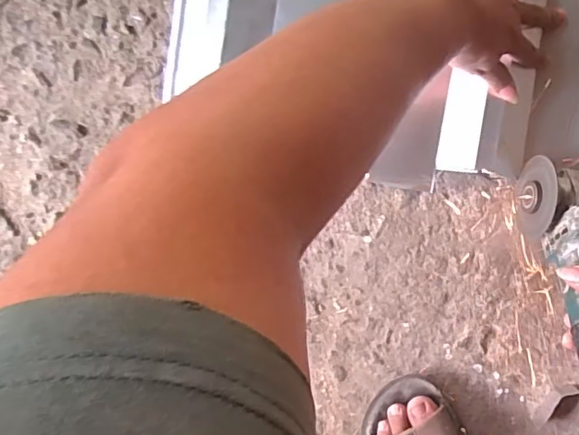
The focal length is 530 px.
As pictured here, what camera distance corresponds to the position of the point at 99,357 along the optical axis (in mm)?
122

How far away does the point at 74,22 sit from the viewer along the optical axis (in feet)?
1.858

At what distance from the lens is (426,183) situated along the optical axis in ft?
1.676

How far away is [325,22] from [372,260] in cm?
31.4

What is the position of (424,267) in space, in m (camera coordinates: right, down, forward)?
(0.137, 0.051, 0.519)

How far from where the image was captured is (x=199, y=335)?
13.0 cm

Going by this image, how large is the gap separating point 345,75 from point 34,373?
0.149 m

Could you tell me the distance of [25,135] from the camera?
58.4 cm

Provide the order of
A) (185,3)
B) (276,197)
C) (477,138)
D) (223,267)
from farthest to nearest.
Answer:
(185,3) > (477,138) > (276,197) > (223,267)

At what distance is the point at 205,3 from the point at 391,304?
0.335 meters

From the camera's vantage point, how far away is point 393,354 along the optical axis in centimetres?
52.9

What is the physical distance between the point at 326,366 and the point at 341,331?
1.50 inches

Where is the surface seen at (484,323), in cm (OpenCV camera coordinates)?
(20.0, 10.9, 51.2)

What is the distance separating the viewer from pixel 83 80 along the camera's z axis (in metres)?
0.569

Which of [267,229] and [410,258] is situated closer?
[267,229]

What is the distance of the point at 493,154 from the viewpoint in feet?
1.562

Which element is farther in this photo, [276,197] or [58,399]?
[276,197]

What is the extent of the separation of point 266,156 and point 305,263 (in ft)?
1.221

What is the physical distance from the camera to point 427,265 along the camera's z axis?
1.700 ft

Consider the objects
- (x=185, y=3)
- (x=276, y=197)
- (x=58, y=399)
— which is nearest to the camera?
(x=58, y=399)

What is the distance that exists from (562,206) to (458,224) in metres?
0.105

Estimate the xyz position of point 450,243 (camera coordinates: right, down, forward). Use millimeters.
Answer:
(164, 27, 513)

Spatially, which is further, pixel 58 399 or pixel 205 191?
pixel 205 191
